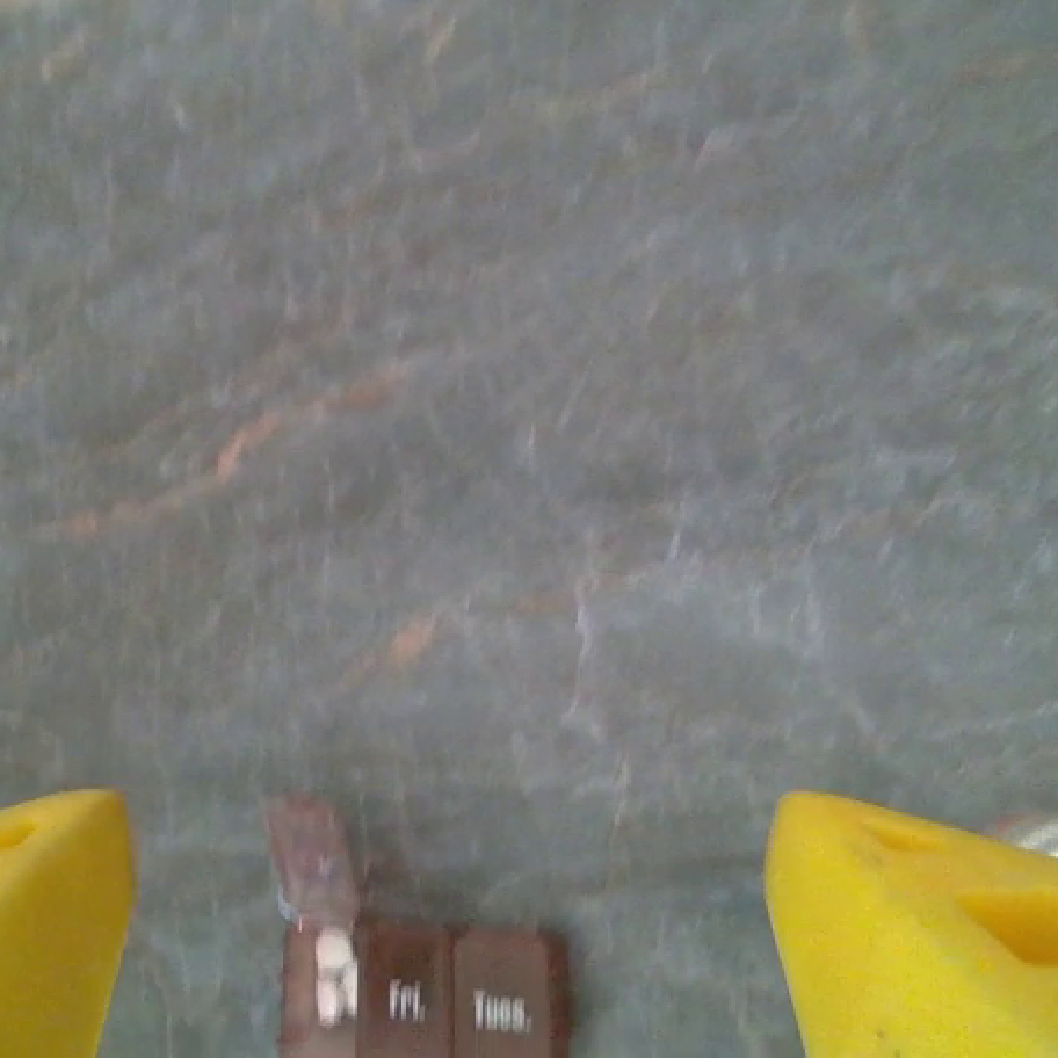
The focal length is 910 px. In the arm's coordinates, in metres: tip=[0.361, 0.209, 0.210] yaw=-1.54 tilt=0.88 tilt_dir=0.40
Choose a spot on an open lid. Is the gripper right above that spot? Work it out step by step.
Open lid: pixel (305, 836)
Where the gripper would land: (718, 825)
Error right in the image: about -0.113 m
Error up in the image: about -0.003 m
Image right, in the arm's axes = (cos(yaw), sin(yaw)) = (cos(-1.54), sin(-1.54)) = (0.031, -1.000)
Image up, in the arm's axes = (-sin(yaw), cos(yaw)) = (1.000, 0.031)
Move = error right * image right + error up * image up = -0.113 * (0.031, -1.000) + (-0.003) * (1.000, 0.031) = (-0.007, 0.113) m
Goal = tip + move = (0.361, 0.209) + (-0.007, 0.113) = (0.354, 0.322) m
Length of the move = sqrt((-0.007)^2 + 0.113^2) = 0.113 m
Lined up (within 0.02 m)? 0.113 >= 0.02, so no
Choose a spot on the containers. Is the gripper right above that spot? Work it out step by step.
Containers: pixel (421, 996)
Where the gripper would land: (718, 825)
Error right in the image: about -0.082 m
Error up in the image: about -0.045 m
Image right, in the arm's axes = (cos(yaw), sin(yaw)) = (cos(-1.54), sin(-1.54)) = (0.031, -1.000)
Image up, in the arm's axes = (-sin(yaw), cos(yaw)) = (1.000, 0.031)
Move = error right * image right + error up * image up = -0.082 * (0.031, -1.000) + (-0.045) * (1.000, 0.031) = (-0.048, 0.081) m
Goal = tip + move = (0.361, 0.209) + (-0.048, 0.081) = (0.313, 0.290) m
Length of the move = sqrt((-0.048)^2 + 0.081^2) = 0.094 m
Lined up (within 0.02 m)? 0.094 >= 0.02, so no
